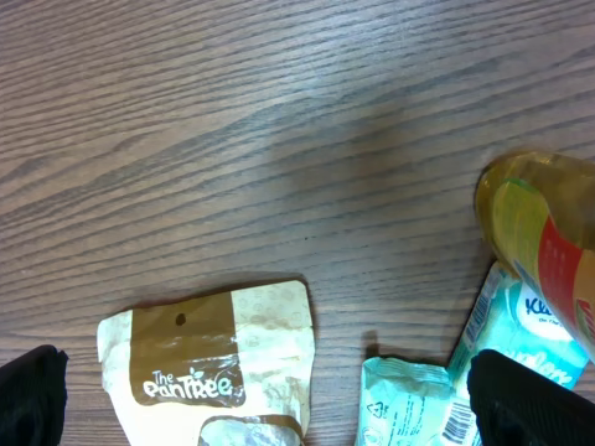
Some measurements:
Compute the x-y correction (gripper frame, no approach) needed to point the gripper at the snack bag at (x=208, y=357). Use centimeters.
left 4.0 cm, down 9.6 cm
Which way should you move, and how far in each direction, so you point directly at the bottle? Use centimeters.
right 8.9 cm, up 2.1 cm
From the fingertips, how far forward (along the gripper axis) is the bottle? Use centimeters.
about 3.4 cm
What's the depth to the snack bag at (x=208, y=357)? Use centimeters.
about 23.2 cm
